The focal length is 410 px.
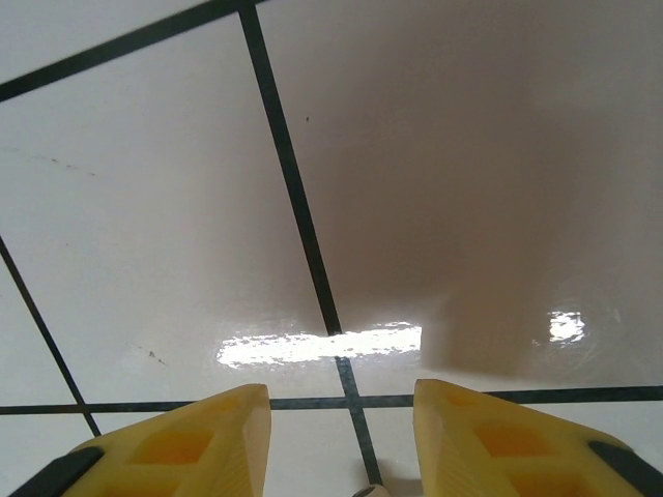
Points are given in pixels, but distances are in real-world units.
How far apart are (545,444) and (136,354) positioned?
0.113 metres

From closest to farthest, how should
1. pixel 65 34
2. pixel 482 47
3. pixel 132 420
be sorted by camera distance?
pixel 482 47 < pixel 65 34 < pixel 132 420

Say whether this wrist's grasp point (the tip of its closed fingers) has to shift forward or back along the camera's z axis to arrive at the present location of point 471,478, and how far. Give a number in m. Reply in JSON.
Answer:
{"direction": "back", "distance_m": 0.037}

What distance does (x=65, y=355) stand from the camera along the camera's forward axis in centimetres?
13.6

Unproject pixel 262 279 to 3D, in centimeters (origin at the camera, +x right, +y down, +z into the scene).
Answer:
(-1.8, 0.7, 10.5)

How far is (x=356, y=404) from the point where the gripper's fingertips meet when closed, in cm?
2.0

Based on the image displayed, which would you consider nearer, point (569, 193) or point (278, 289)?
point (569, 193)

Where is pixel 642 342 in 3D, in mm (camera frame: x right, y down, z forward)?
(66, 19, 86)

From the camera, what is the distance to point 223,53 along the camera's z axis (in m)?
0.087

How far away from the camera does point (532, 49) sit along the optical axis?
7.3cm

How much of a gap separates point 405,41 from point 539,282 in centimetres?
5.6

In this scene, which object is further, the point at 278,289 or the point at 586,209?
the point at 278,289

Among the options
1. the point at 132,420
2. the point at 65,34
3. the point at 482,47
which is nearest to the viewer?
the point at 482,47

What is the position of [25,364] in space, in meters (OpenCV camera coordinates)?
(-0.108, 0.040, 0.143)

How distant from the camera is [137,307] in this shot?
0.119 meters

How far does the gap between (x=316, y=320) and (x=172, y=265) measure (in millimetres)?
42

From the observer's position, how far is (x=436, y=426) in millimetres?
74

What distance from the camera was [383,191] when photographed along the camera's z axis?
0.089 metres

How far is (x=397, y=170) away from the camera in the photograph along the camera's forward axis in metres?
0.087

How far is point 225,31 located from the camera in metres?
0.085

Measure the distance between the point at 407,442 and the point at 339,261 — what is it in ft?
0.182

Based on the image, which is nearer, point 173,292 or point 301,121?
point 301,121

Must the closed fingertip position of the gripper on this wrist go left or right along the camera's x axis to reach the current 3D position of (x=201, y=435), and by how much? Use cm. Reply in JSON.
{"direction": "left", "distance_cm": 2.4}

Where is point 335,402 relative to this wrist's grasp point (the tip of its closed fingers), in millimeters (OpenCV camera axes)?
(-1, 7, 20)

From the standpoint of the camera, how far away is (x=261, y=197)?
0.097m

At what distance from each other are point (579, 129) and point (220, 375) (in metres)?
0.109

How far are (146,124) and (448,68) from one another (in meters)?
0.070
